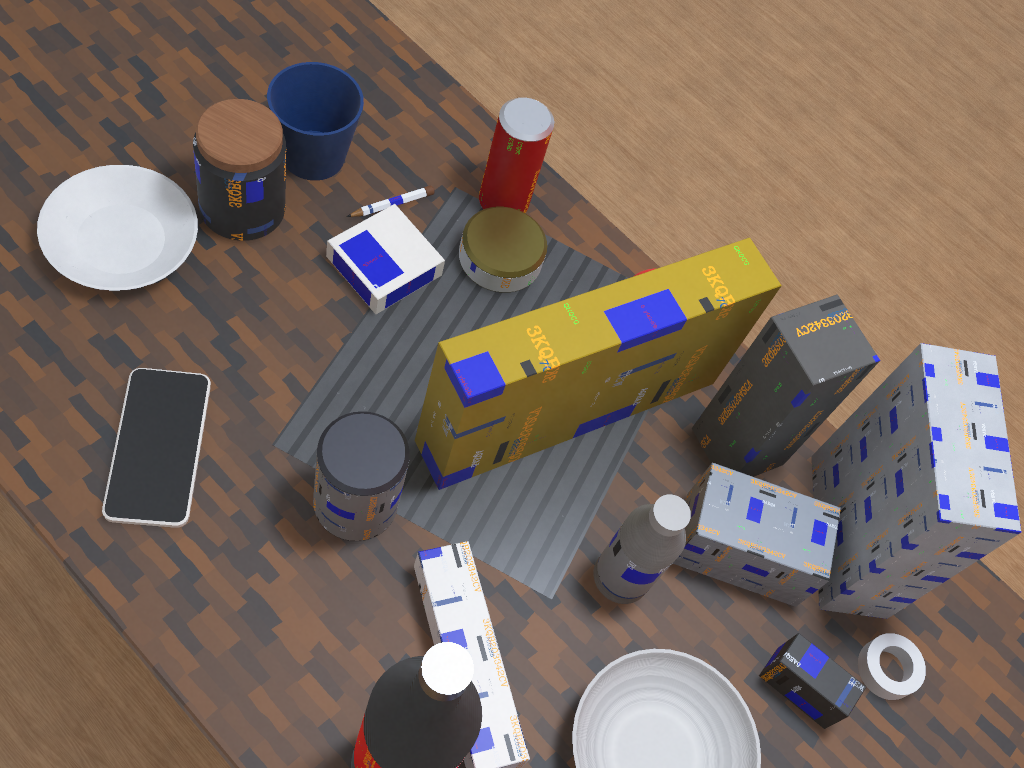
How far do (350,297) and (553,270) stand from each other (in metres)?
0.21

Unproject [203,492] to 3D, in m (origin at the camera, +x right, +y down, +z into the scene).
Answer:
(-0.266, 0.094, 1.001)

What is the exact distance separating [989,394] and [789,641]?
0.870ft

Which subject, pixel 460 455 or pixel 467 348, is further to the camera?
pixel 460 455

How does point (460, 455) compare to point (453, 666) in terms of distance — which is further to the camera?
point (460, 455)

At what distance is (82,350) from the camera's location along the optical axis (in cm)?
104.3

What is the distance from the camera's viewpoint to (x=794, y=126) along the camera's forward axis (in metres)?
2.25

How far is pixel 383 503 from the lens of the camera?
940mm

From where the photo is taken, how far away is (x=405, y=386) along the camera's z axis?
3.556 ft

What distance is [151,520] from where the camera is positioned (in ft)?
3.19

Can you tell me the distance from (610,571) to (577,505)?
91 millimetres

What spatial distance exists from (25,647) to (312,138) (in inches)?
34.03

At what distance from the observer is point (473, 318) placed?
1.13 metres

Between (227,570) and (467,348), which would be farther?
(227,570)

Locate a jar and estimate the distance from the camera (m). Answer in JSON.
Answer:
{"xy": [240, 169], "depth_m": 1.032}

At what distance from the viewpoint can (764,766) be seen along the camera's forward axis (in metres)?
0.97

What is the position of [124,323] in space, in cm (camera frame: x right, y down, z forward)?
(-35.5, -5.5, 106.3)

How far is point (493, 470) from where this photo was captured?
1.06 meters
